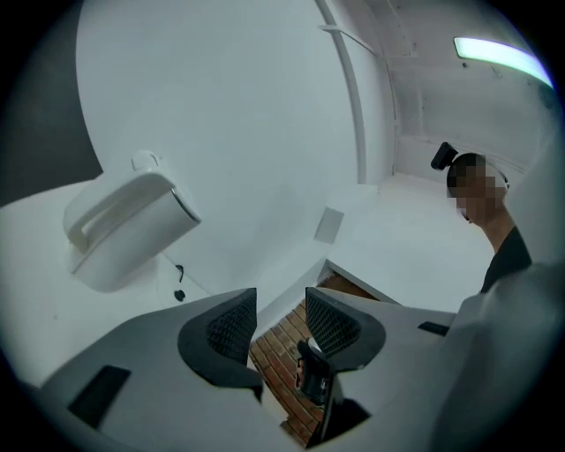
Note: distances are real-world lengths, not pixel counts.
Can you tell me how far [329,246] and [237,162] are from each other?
0.638 metres

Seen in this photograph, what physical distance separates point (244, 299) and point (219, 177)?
0.432 m

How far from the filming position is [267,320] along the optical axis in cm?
61.0

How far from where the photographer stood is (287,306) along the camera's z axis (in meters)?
0.670

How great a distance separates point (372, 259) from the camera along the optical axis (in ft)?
2.071

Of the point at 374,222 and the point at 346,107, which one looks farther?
the point at 374,222

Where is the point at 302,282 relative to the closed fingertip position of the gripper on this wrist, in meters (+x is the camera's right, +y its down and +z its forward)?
(0.106, 0.252, 0.564)

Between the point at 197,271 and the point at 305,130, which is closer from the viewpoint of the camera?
the point at 197,271

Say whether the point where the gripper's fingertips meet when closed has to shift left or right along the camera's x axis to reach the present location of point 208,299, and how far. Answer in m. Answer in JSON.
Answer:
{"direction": "left", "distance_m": 0.054}

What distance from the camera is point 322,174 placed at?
0.694m

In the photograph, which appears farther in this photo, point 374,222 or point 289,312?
point 374,222

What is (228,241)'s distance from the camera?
1.674 feet

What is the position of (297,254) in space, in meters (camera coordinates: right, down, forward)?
(0.095, 0.176, 0.769)

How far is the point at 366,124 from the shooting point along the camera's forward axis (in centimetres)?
70.9

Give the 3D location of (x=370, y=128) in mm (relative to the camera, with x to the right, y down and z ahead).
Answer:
(658, -712, 746)

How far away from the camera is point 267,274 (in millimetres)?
702

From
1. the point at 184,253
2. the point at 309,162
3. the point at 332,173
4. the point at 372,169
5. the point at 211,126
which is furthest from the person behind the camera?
the point at 372,169

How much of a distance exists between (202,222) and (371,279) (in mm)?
778

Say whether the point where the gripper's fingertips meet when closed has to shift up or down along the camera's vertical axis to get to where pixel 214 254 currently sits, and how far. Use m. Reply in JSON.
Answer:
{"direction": "down", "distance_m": 0.066}

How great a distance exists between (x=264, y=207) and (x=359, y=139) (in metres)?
0.843

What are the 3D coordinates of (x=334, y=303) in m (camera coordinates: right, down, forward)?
(0.030, 0.045, 0.067)

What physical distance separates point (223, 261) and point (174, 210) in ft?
1.396

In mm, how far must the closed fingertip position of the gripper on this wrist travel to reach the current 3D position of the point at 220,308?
62

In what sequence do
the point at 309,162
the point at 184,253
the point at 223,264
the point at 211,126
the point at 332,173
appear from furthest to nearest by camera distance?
the point at 332,173
the point at 309,162
the point at 223,264
the point at 184,253
the point at 211,126

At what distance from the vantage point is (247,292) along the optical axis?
8.9 cm

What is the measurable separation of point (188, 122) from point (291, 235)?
0.647m

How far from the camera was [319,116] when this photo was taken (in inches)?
21.41
